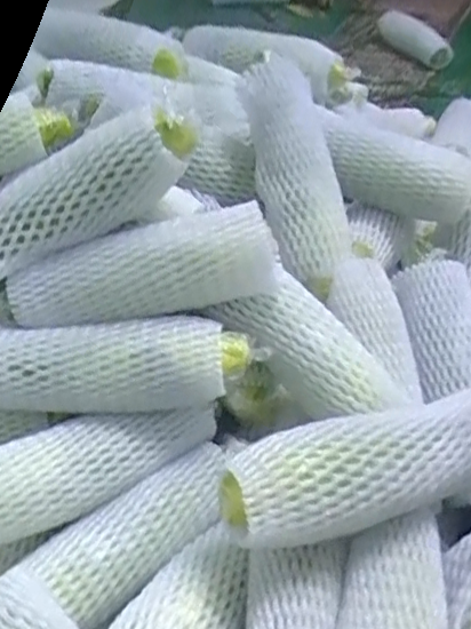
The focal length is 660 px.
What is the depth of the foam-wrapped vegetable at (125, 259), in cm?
51.0
